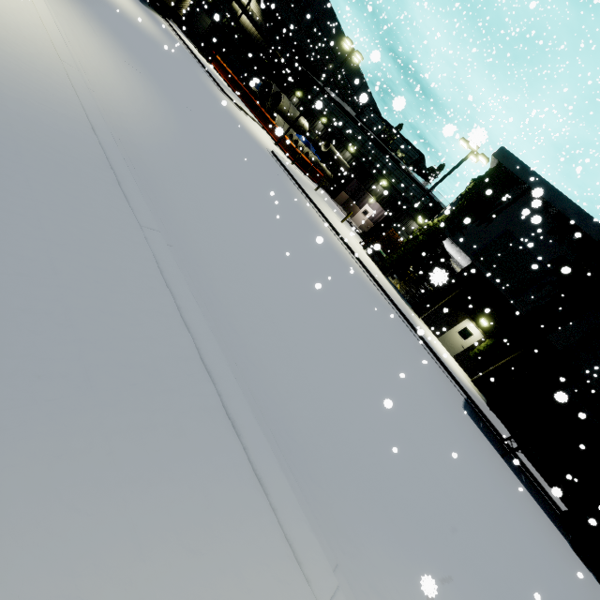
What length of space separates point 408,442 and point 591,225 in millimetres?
18025

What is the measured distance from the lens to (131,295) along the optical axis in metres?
3.48

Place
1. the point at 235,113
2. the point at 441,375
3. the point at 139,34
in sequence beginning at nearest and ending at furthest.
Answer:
the point at 441,375, the point at 139,34, the point at 235,113

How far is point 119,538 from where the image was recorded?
202cm

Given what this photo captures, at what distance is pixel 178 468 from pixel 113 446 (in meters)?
0.57

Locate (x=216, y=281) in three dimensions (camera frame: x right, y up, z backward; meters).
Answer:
(-1.54, 0.34, -5.51)

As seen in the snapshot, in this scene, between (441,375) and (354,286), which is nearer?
(354,286)

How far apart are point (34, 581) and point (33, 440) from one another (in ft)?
2.59

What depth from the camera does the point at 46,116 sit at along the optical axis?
15.0ft

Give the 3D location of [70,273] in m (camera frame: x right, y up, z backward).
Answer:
(-2.36, 0.27, -3.09)

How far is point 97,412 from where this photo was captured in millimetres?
2434

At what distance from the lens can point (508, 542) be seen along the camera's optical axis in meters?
7.49

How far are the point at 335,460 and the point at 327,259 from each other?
994 cm

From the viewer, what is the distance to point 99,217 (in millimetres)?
3967

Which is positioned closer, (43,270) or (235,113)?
(43,270)

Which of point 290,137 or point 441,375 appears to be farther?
point 290,137

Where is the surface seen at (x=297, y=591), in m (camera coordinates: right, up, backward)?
(-0.02, -2.58, -2.66)

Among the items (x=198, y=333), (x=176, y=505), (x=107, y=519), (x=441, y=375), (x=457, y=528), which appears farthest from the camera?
(x=441, y=375)

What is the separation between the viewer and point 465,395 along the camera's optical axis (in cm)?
1575

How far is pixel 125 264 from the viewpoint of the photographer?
3.74 meters

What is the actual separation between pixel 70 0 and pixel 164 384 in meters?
15.5

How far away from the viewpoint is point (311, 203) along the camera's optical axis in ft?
68.8

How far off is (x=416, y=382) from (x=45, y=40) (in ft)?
44.7
